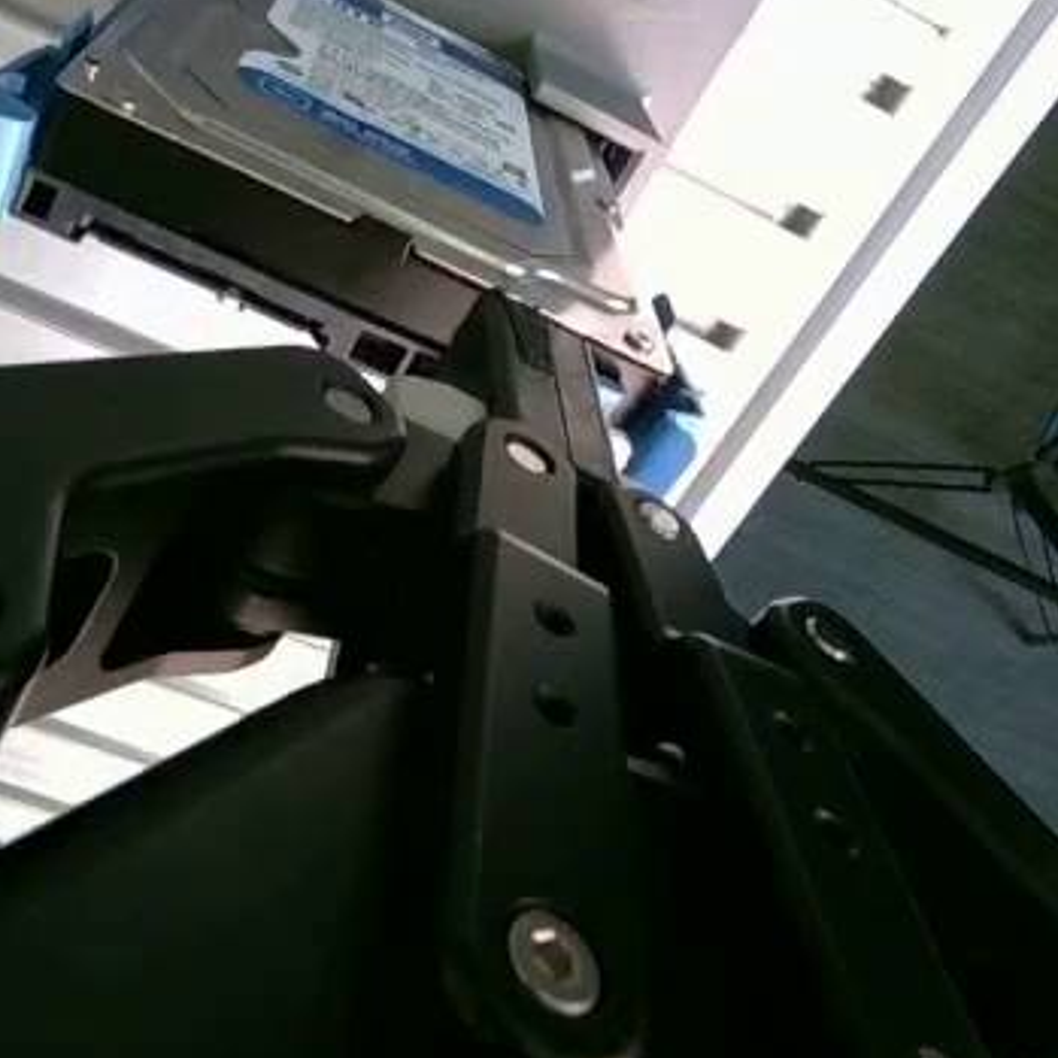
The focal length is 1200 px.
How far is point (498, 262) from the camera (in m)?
0.184
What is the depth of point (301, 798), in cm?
7.5
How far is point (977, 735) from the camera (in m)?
1.571
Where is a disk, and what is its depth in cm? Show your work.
Pixel: (347, 98)
Edges: (124, 0), (616, 230)
Span in pixels = √((616 − 124)² + (230 − 0)²) = 543 px
Actual span ≈ 9.5 cm
Depth = focal length × actual span ÷ span in pixels = 1200 × 9.5 ÷ 543 = 21.0 cm
